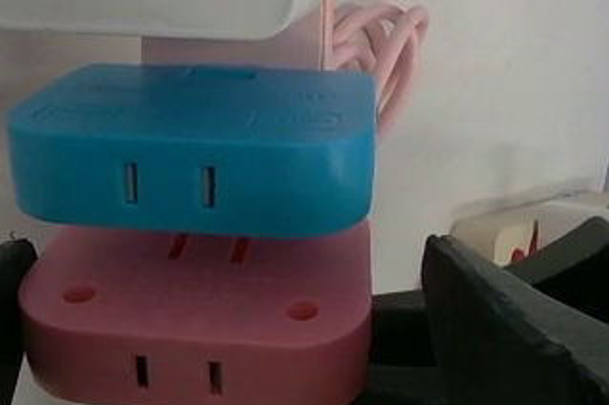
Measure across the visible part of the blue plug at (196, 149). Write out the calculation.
Physical span ≈ 5.9 cm
Opposite edges: (9, 141), (375, 158)
Span in the image = √((375 - 9)² + (158 - 141)²) = 366 px
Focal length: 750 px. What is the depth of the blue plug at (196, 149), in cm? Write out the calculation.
Depth = focal length × physical span / span in the image = 750 × 5.9 / 366 = 12.1 cm
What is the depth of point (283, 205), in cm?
11.6
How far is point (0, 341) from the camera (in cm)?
12.6
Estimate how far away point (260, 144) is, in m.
0.12
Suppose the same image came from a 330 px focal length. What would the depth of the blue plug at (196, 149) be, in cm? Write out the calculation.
Depth = focal length × physical span / span in the image = 330 × 5.9 / 366 = 5.3 cm
